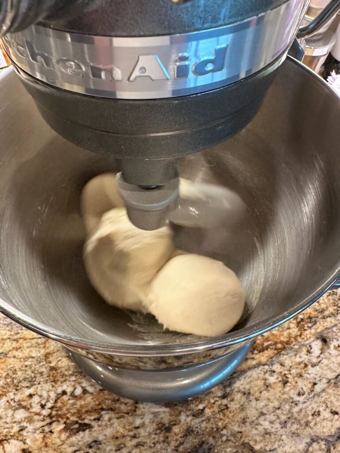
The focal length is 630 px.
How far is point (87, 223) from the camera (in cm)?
77.7
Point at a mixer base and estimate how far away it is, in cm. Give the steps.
Location: (163, 378)
Opposite edges: (80, 369), (239, 364)
Span in pixels = sqrt((239 - 80)^2 + (369 - 364)^2) = 159 px
Actual span: about 16.3 cm
Depth = focal length * actual span / span in pixels = 630 * 16.3 / 159 = 64.6 cm
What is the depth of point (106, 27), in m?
0.42
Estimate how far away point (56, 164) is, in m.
0.76
